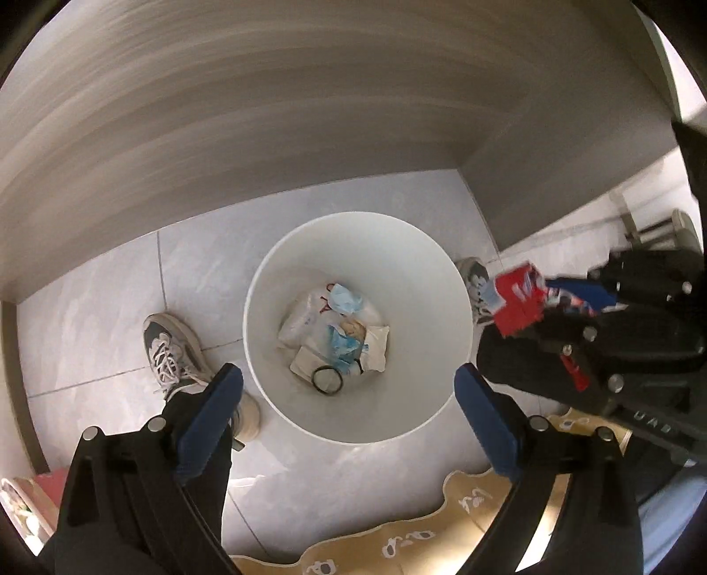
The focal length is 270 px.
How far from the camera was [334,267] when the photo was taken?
0.428m

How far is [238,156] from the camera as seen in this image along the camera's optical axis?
392 millimetres

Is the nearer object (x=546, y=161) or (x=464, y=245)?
(x=546, y=161)

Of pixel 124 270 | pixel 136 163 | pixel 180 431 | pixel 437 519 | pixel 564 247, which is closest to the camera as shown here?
pixel 180 431

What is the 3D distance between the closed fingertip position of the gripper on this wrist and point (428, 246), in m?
0.205

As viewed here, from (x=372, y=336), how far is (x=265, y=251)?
0.884 feet

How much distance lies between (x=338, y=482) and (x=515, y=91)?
33.99 inches

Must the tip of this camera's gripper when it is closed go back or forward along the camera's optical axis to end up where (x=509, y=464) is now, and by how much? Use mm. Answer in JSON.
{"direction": "back", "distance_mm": 73}

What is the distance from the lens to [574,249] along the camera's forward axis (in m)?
0.722

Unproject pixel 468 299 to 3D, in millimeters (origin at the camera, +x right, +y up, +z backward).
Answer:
(128, -5, -277)

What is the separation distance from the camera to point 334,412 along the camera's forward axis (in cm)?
34.2

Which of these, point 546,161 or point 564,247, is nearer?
point 546,161

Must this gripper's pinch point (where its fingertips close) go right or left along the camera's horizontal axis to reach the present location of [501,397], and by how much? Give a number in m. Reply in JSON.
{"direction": "right", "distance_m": 0.053}

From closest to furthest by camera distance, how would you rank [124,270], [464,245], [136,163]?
[136,163]
[124,270]
[464,245]

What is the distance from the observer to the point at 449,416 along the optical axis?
0.526 metres

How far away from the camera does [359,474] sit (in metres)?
0.468

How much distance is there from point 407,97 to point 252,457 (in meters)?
0.708

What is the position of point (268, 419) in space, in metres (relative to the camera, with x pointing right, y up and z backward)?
(-0.154, -0.235, -0.462)

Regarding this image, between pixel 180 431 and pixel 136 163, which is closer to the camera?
pixel 180 431

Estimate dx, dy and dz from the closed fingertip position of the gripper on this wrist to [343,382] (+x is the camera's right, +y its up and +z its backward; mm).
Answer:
(-12, -125, -351)

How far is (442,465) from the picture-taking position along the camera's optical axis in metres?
0.499

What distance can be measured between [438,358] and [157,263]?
562mm

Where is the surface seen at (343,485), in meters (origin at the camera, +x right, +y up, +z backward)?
(-0.013, -0.388, -0.457)

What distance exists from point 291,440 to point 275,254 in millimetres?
379

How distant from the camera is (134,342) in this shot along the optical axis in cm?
43.1

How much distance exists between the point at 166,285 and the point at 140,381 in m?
0.212

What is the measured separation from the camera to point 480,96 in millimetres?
371
